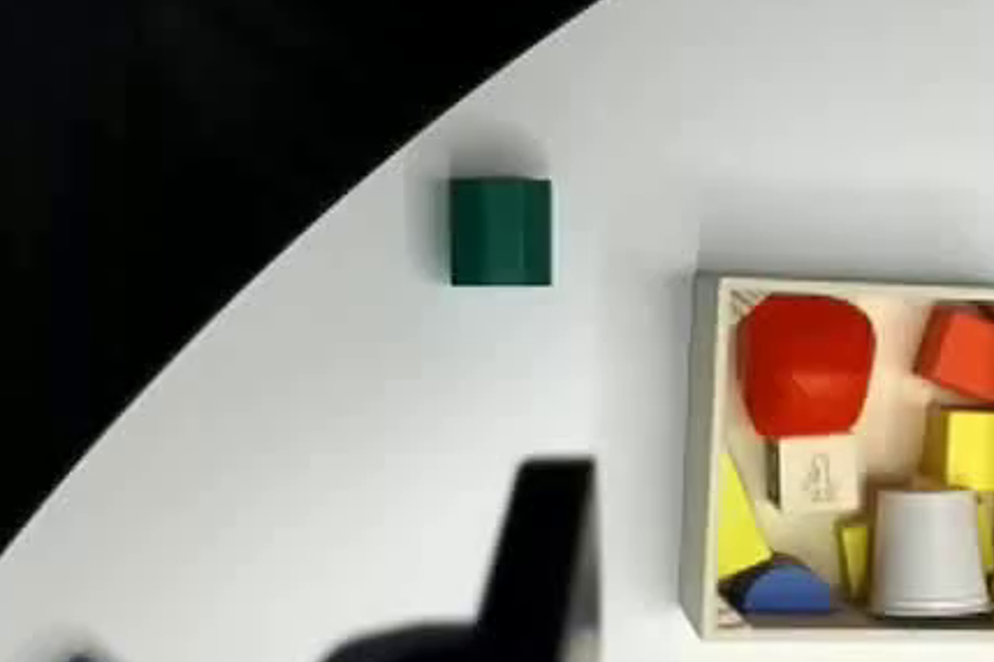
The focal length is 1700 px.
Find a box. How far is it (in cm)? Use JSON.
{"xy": [897, 304], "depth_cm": 66.6}
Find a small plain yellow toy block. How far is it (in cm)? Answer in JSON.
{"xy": [981, 436], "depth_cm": 64.8}
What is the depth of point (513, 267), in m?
0.609
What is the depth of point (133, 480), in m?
0.614
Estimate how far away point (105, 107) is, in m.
1.303
